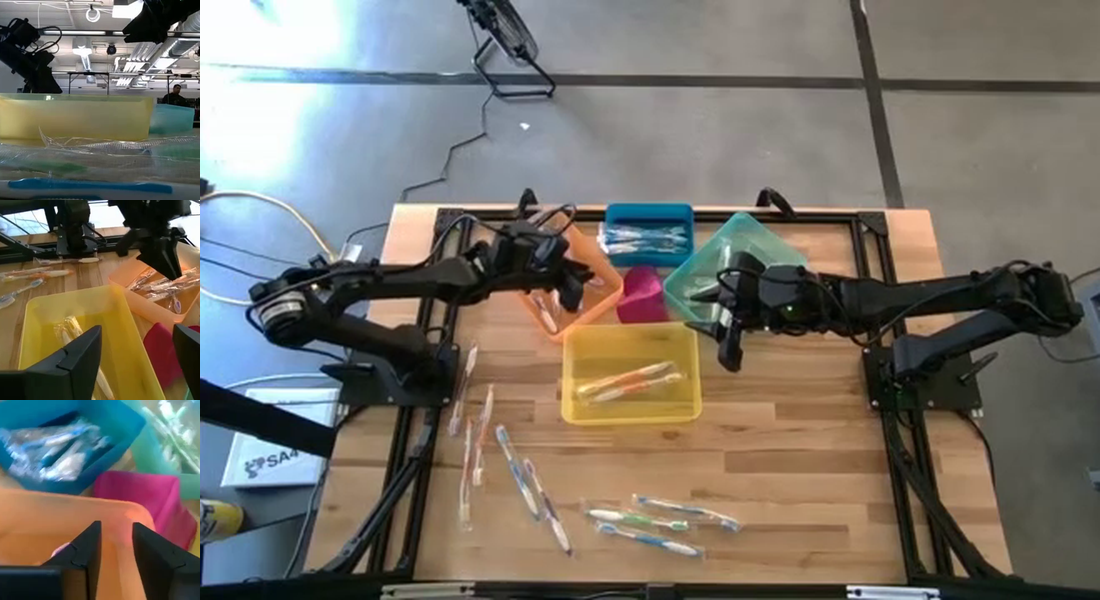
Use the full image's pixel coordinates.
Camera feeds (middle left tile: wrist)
Work out how far the orange bin seen at [165, 284] is from the camera's viewpoint. Measure in inches. No need to be exact.
18
Which side would I find the orange bin seen at [165, 284] on relative to my fingers, left or right?
right
